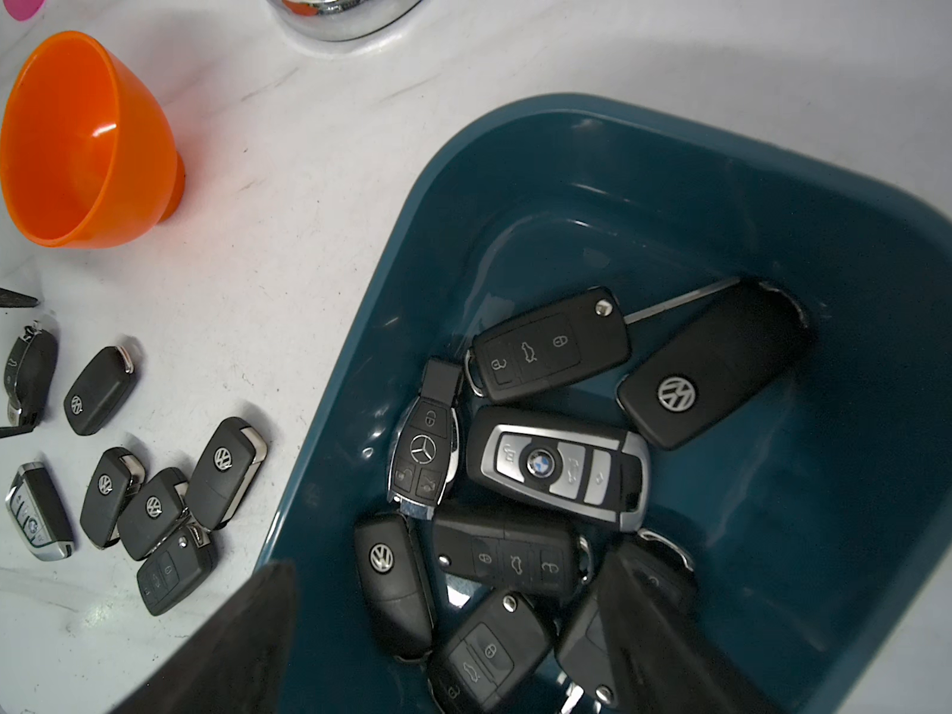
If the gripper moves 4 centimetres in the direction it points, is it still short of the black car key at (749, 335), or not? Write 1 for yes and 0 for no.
1
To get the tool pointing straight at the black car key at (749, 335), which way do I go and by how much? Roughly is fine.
Right 11 centimetres and up 3 centimetres
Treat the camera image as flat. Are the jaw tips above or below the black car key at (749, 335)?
Below
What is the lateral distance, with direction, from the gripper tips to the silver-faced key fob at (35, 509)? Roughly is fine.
Left 31 centimetres
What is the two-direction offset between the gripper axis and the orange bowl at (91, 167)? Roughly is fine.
Left 24 centimetres and up 7 centimetres
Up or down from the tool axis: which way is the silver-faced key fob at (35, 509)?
Down
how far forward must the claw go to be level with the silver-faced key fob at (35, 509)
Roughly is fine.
Around 16 centimetres
